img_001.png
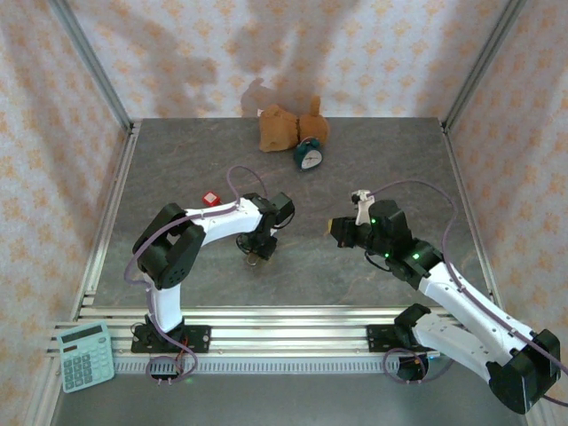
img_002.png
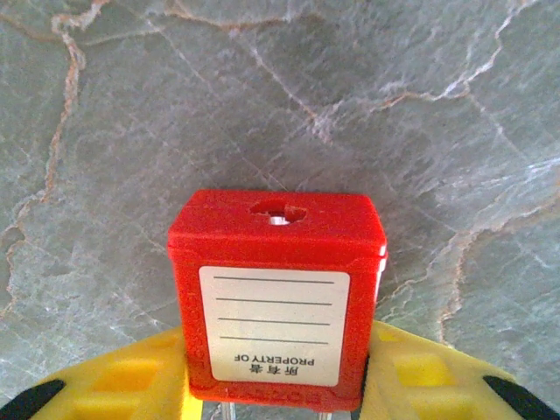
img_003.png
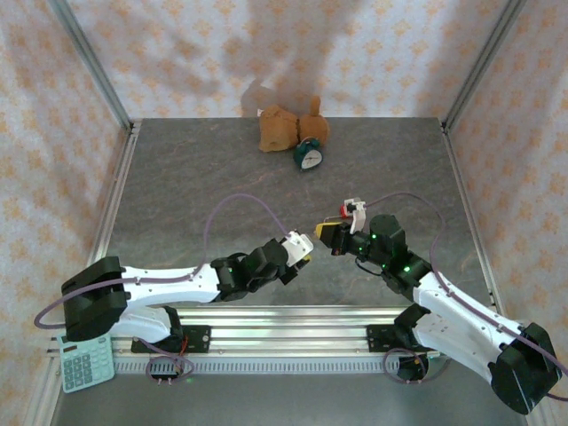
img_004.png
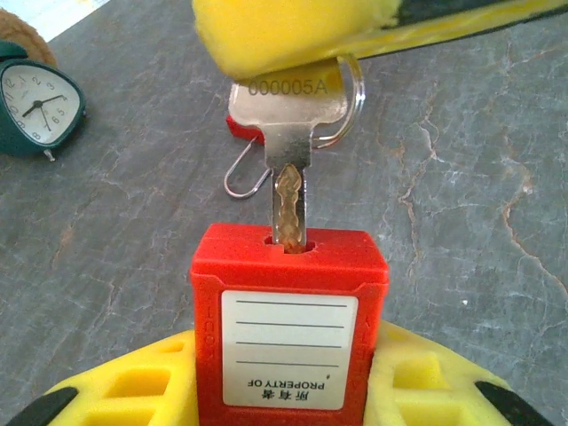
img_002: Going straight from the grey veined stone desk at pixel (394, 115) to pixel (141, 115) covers 52 millimetres.
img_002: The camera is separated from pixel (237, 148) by 74 millimetres.
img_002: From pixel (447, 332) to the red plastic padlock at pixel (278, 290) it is 53 millimetres.
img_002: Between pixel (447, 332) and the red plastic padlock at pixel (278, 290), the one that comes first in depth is the red plastic padlock at pixel (278, 290).
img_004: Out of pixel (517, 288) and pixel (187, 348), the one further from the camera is pixel (517, 288).
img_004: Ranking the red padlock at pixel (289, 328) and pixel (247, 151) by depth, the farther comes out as pixel (247, 151).
